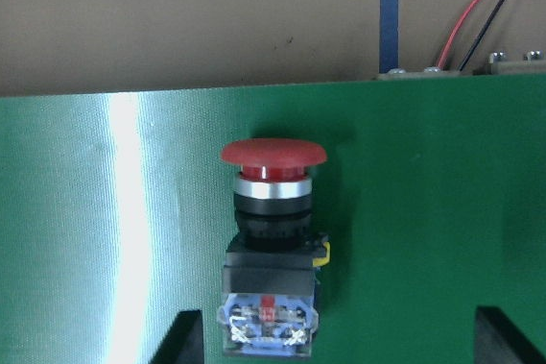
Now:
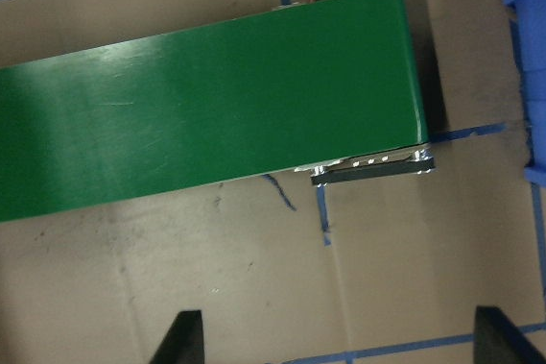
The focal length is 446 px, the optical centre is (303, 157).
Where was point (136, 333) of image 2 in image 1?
out of view
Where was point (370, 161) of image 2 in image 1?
out of view
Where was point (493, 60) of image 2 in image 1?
out of view
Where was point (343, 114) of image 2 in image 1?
hidden
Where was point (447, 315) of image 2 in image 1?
out of view
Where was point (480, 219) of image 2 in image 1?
out of view
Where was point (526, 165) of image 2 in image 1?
out of view
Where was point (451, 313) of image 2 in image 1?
out of view
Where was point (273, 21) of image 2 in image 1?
[381, 106]
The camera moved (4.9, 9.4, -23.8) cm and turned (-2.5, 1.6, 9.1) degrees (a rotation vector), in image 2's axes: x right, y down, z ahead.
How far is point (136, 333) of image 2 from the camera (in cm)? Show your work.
In image 1: out of view, so can't triangulate
Depth by eye: about 53.1 cm
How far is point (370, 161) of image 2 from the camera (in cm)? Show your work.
In image 1: out of view, so can't triangulate
Depth by eye: about 43.3 cm
